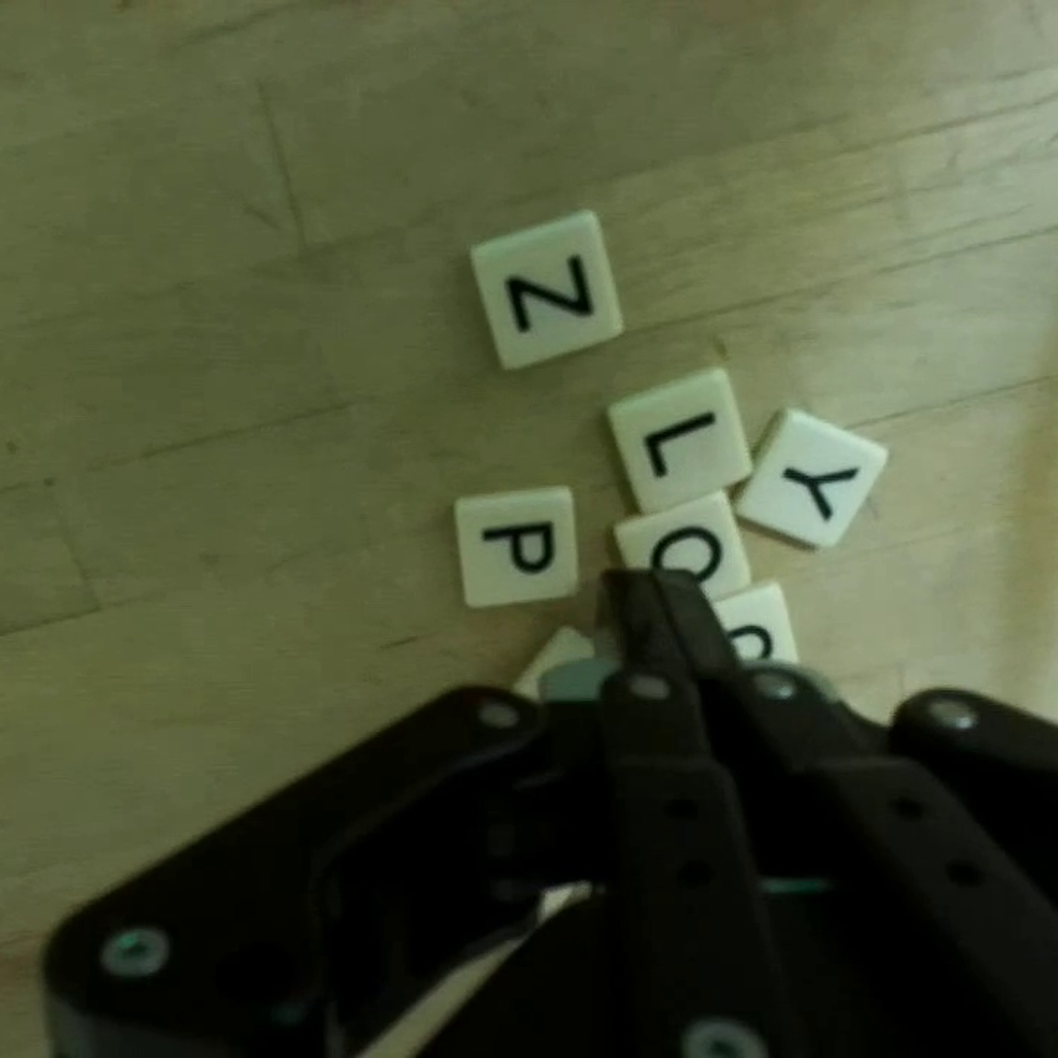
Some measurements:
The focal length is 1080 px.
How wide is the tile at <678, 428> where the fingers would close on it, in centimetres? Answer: Roughly 1.9 centimetres.
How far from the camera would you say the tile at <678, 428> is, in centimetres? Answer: Roughly 16.5 centimetres.
